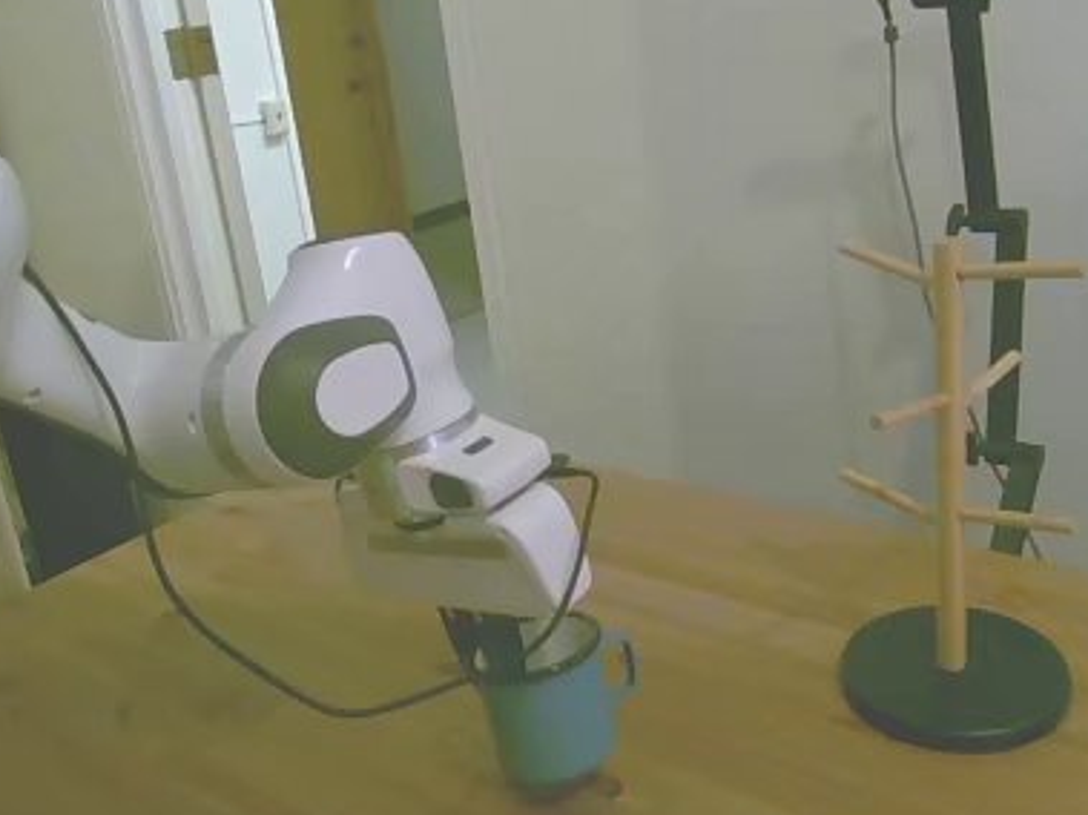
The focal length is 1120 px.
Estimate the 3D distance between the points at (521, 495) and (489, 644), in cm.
12.6
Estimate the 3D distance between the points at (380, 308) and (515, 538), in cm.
15.8
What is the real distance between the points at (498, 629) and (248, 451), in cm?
22.6
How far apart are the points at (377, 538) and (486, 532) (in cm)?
11.4
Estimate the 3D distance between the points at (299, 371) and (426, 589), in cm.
22.2
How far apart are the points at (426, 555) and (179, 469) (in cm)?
17.4
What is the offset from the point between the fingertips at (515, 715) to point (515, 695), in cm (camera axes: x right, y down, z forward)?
0.0, -1.9, -1.4
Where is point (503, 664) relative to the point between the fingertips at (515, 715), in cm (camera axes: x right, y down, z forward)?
-0.7, -4.3, -2.5
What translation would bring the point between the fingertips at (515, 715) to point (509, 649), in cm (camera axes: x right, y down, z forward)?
-0.3, -5.2, -2.1
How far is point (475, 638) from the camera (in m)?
0.748
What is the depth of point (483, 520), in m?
0.674
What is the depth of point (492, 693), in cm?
75.8
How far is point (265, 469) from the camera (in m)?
0.615
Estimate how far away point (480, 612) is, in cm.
73.4
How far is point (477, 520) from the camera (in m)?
0.677
